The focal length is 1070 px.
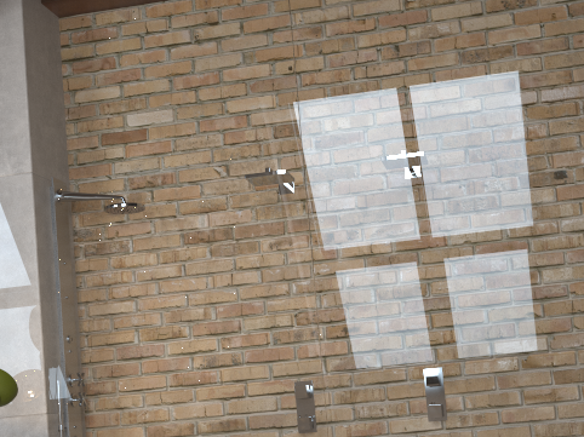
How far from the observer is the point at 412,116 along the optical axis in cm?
414

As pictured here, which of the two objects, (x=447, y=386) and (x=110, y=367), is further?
(x=110, y=367)

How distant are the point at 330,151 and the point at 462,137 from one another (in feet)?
1.68

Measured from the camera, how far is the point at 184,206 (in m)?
4.28

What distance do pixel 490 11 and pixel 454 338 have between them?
4.13 feet

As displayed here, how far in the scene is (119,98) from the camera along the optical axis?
442cm

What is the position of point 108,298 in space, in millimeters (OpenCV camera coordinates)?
(-725, 318, 4287)

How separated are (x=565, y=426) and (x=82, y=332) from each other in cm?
190

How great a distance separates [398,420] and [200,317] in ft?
2.85

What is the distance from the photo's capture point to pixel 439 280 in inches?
158

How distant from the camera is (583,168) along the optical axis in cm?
397

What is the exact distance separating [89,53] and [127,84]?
0.71ft

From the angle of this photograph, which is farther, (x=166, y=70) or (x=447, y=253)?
(x=166, y=70)

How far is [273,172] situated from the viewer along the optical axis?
166 inches

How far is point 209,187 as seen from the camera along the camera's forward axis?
4275mm

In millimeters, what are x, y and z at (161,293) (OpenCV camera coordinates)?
(-510, 297, 4244)

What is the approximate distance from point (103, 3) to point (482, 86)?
5.20 ft

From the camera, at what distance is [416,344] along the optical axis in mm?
3992

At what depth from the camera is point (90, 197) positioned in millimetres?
4375

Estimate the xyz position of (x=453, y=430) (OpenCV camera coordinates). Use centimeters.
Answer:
(60, 78, 391)
